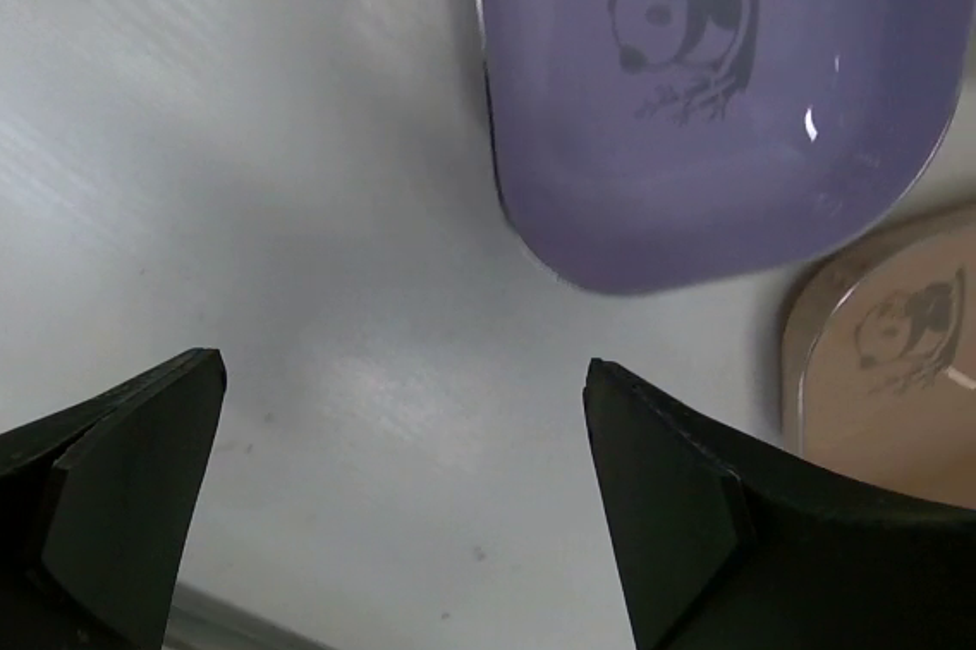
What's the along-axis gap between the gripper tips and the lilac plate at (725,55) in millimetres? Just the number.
117

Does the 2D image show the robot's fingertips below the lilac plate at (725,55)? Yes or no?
yes

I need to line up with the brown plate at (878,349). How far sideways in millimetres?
197 right

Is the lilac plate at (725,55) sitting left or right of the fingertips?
right

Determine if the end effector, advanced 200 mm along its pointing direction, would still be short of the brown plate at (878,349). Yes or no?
no

